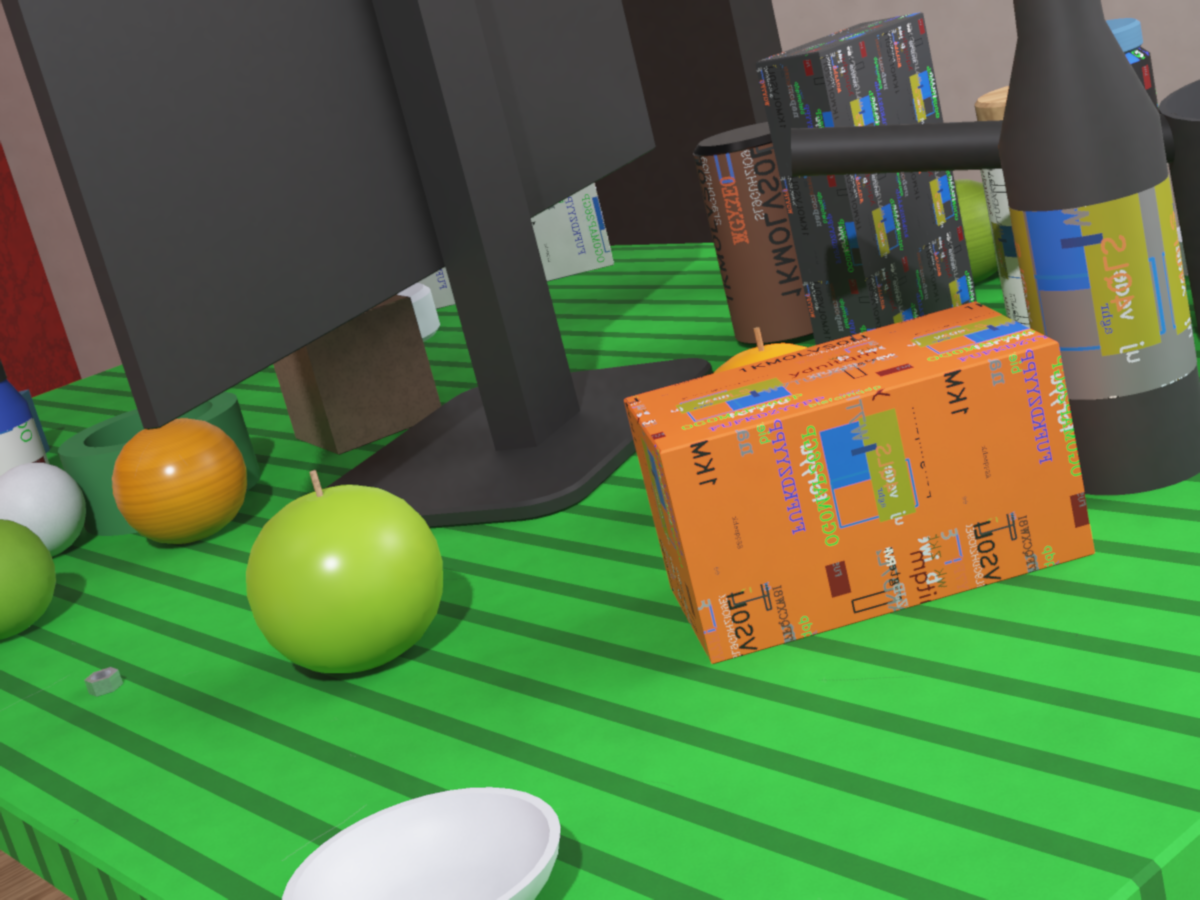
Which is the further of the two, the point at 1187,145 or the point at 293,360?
the point at 293,360

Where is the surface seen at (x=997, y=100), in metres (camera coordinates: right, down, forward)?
(0.201, -0.176, 0.881)

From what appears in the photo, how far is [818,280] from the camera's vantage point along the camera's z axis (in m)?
0.94

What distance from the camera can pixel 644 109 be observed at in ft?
3.69

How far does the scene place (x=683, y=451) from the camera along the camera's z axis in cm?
59.8

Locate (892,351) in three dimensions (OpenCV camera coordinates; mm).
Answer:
(108, -36, 645)

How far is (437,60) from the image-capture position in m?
0.85

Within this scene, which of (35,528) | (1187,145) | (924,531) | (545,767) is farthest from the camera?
(35,528)

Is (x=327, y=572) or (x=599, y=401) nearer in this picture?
(x=327, y=572)

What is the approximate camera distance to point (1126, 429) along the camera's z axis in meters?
0.67

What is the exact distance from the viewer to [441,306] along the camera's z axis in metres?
1.39

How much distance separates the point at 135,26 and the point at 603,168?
410mm

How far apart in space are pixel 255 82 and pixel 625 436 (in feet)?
0.83

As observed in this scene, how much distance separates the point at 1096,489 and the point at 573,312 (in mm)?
617

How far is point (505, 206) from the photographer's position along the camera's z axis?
0.90 meters

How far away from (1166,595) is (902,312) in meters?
0.39

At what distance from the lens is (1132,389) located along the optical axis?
66.2 cm
